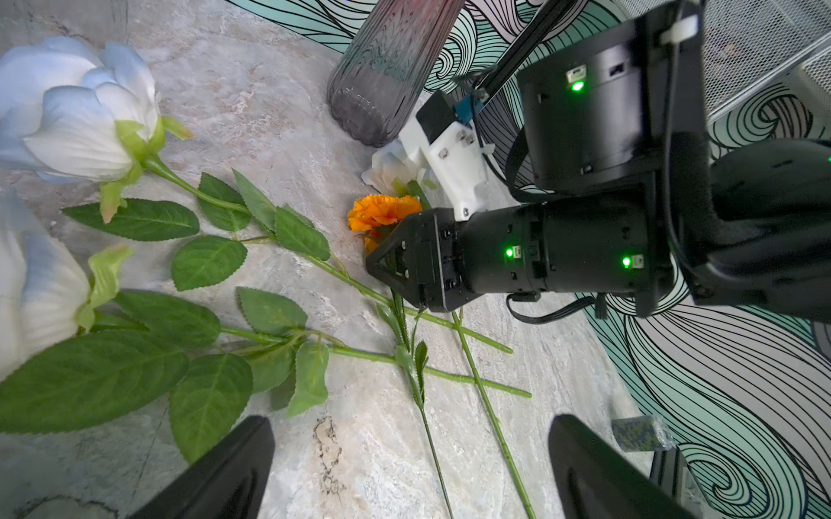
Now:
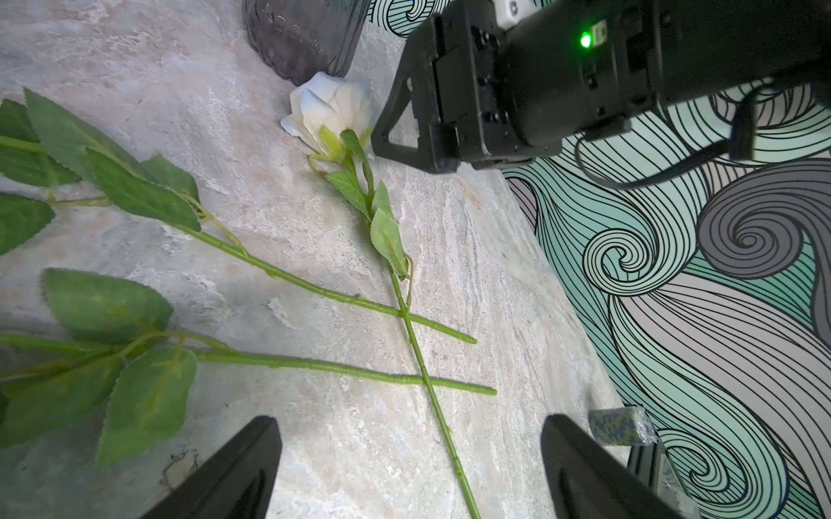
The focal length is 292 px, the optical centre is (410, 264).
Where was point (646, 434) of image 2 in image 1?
[666, 439]
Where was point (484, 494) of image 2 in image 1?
[528, 478]
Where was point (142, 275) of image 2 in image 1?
[287, 292]
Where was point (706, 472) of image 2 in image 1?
[729, 486]
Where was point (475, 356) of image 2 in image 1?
[512, 364]
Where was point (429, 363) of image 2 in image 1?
[477, 367]
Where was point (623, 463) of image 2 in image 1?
[645, 471]
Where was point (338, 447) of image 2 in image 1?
[418, 426]
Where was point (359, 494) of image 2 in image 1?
[436, 464]
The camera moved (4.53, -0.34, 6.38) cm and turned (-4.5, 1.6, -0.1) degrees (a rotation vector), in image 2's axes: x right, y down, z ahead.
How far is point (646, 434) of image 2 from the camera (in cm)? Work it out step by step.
Same point in image 1: (666, 439)
Lens distortion: small, but non-square pixels can throw off triangulation
Depth by eye ≈ 34.1 cm
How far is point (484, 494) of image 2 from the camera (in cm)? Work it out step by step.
Same point in image 1: (528, 478)
Lens distortion: small, but non-square pixels can throw off triangulation
Depth by eye ≈ 23.8 cm
